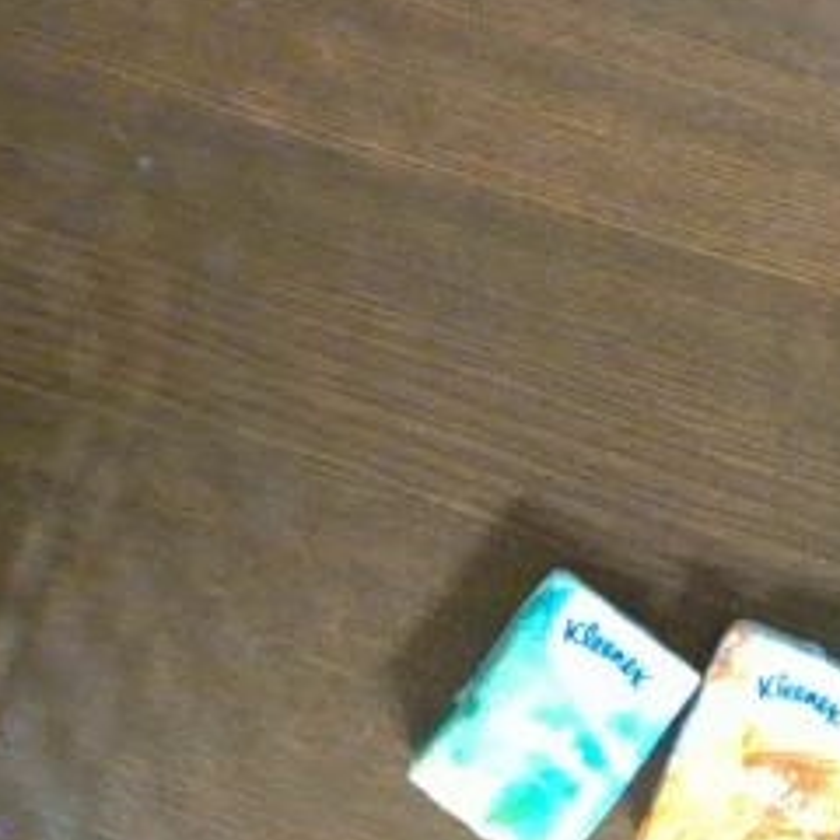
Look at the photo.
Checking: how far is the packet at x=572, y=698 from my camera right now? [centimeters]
~32.7 cm.
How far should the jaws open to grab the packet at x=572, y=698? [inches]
~2.1 in.
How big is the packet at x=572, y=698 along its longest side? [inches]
~3.0 in.
